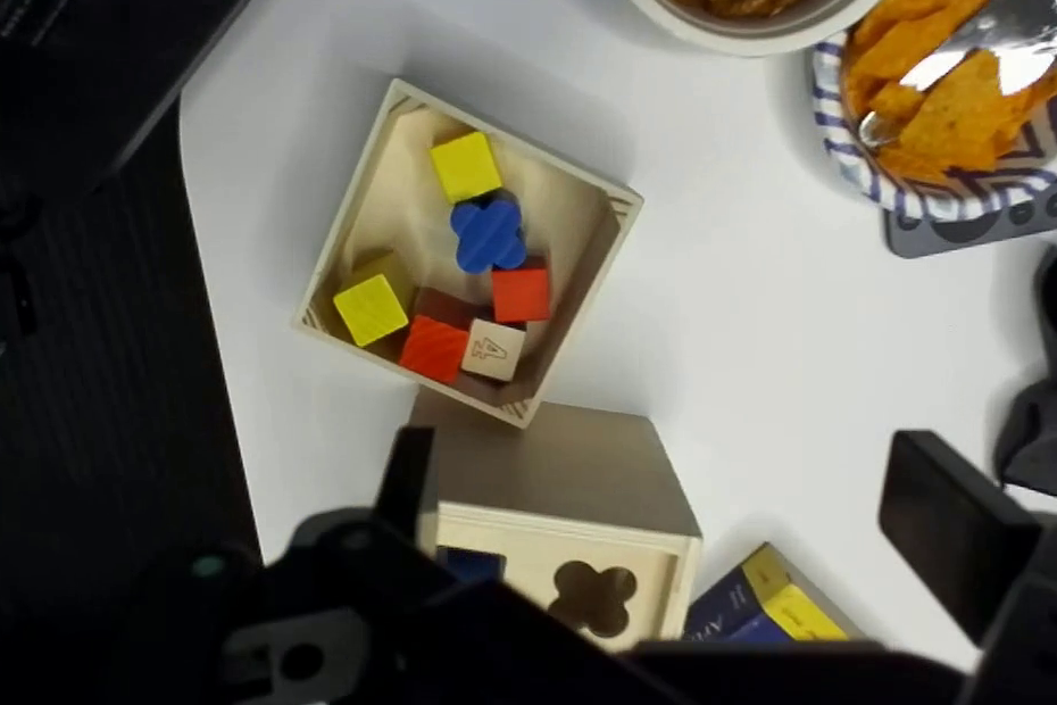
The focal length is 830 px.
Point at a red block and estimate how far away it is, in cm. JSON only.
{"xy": [521, 287], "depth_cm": 43.9}
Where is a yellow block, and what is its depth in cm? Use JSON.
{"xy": [465, 167], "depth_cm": 42.2}
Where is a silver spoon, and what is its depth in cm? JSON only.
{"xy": [1021, 27], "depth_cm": 40.7}
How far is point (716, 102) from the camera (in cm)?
44.2
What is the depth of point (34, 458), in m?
1.363
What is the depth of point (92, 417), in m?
1.339
